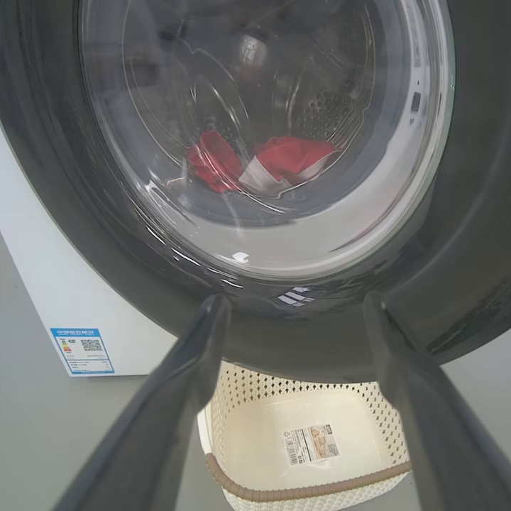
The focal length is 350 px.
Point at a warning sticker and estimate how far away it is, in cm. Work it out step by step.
Position in the image: (310, 442)
Edge pixels: (285, 449), (334, 439)
Size in the image = √((334 − 285)² + (449 − 439)²) = 50 px
Real size ≈ 7.4 cm
Distance = focal length × real size ÷ size in the image = 350 × 7.4 ÷ 50 = 51.8 cm
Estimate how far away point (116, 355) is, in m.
0.54
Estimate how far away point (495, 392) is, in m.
0.61
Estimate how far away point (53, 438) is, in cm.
49.5
